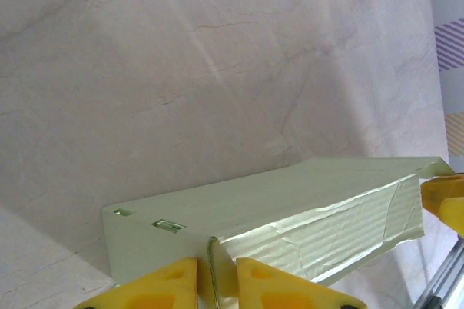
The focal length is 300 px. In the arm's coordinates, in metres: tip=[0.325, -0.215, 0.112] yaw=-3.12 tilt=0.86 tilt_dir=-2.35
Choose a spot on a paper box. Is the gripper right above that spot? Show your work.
Paper box: at (316, 217)
Going straight down, the gripper lands at: (153, 255)
Offset right in the picture ≈ 0.044 m
Offset up in the picture ≈ 0.015 m
Picture right, in the arm's axes = (cos(yaw), sin(yaw)) = (cos(-3.12), sin(-3.12)) = (-1.000, -0.022)
Picture up, in the arm's axes = (-sin(yaw), cos(yaw)) = (0.022, -1.000)
Move = offset right * picture right + offset up * picture up = 0.044 * (-1.000, -0.022) + 0.015 * (0.022, -1.000) = (-0.044, -0.016) m
Goal = tip + move = (0.325, -0.215) + (-0.044, -0.016) = (0.281, -0.231) m
Distance to move = sqrt((-0.044)^2 + (-0.016)^2) = 0.047 m
Lined up (within 0.02 m)? 0.047 >= 0.02, so no
